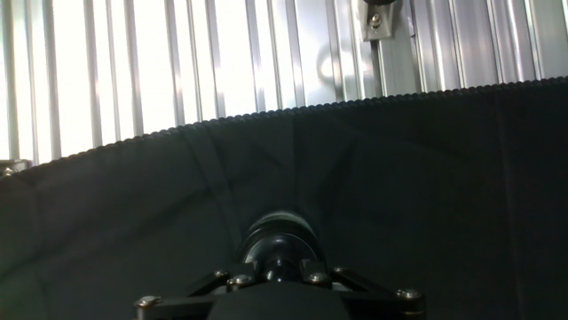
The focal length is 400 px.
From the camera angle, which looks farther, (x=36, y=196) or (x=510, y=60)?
(x=510, y=60)

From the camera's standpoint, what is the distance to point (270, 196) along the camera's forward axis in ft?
1.244

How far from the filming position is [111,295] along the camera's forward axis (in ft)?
1.210

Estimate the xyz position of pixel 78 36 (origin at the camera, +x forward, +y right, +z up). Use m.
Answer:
(0.388, -0.201, 0.116)

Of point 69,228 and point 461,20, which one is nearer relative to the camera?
point 69,228

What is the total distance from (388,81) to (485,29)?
0.111m

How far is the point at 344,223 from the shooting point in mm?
382

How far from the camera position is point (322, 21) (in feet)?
1.304

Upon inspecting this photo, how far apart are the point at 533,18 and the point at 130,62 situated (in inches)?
15.82

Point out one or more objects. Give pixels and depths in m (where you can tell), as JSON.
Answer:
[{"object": "ribbed tabletop", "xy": [177, 61], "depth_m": 0.390}, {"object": "lid", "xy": [281, 239]}]

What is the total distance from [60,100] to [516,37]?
0.448 meters

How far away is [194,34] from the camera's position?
0.393m

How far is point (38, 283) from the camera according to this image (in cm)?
36.6

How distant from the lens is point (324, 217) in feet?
1.250

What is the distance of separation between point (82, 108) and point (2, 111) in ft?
0.247

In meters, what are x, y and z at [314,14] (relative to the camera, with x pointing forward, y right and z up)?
(0.398, 0.028, 0.140)

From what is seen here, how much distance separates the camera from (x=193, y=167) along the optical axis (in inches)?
14.85
